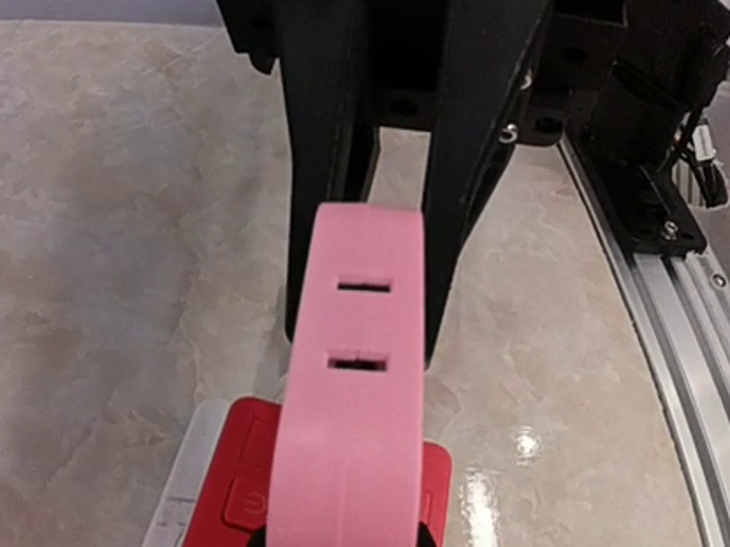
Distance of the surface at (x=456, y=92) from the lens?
about 4.4 in
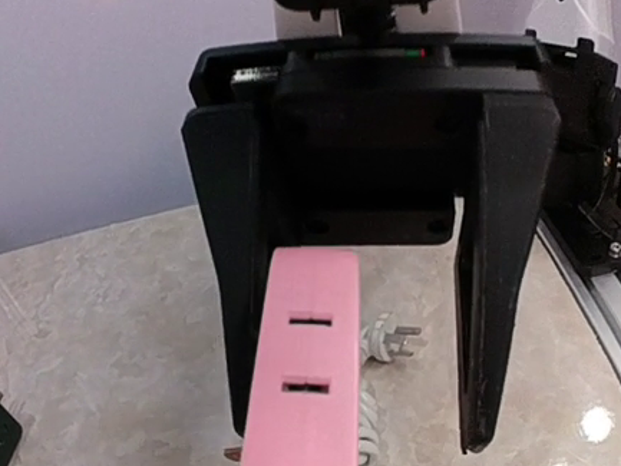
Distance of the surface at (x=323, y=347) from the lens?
about 3.0 in
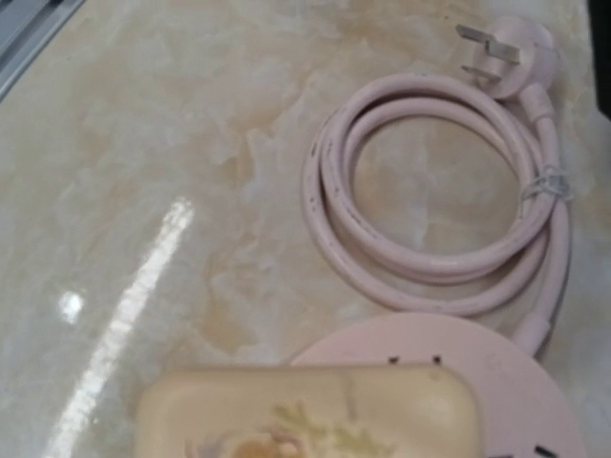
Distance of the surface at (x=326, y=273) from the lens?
about 6.7 in
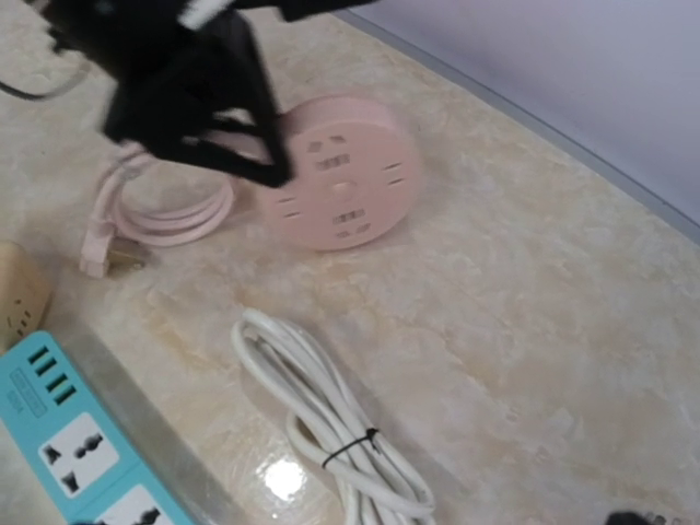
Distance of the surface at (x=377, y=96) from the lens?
about 18.3 in
